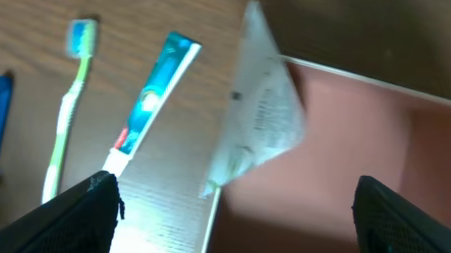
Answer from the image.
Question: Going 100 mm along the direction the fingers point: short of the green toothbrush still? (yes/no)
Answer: yes

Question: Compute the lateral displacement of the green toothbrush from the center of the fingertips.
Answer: The left/right displacement of the green toothbrush relative to the tool tip is 143 mm left.

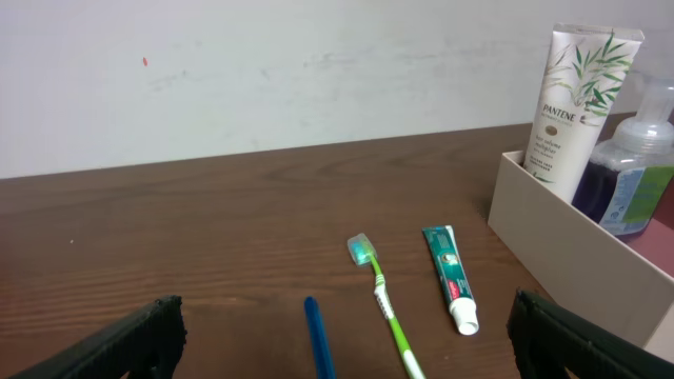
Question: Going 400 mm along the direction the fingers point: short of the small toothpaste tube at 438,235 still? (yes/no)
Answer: no

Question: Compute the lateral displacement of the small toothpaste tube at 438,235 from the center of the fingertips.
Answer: The left/right displacement of the small toothpaste tube at 438,235 relative to the tool tip is 106 mm right.

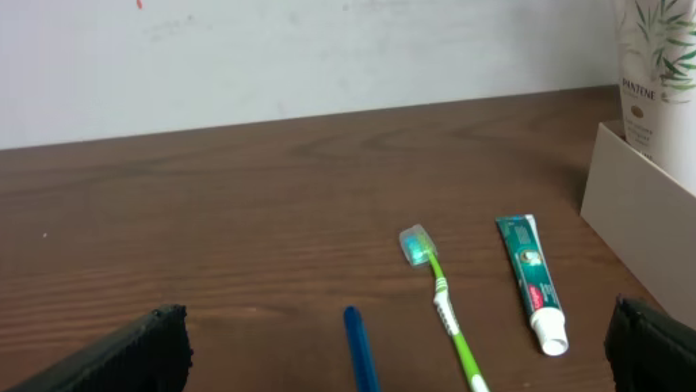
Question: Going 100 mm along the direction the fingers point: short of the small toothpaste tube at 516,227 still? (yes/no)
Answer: yes

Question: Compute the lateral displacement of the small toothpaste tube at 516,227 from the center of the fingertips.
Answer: The left/right displacement of the small toothpaste tube at 516,227 relative to the tool tip is 106 mm right.

